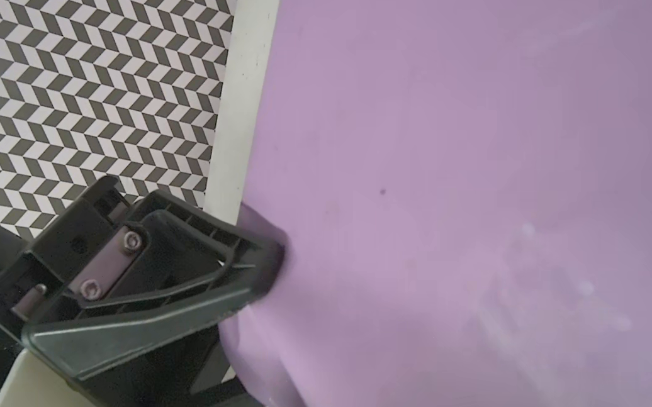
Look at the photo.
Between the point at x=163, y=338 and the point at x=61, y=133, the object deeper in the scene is the point at x=61, y=133.
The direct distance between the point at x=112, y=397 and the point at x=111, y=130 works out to 58.9 centimetres.
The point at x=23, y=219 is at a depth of 58.0 centimetres.
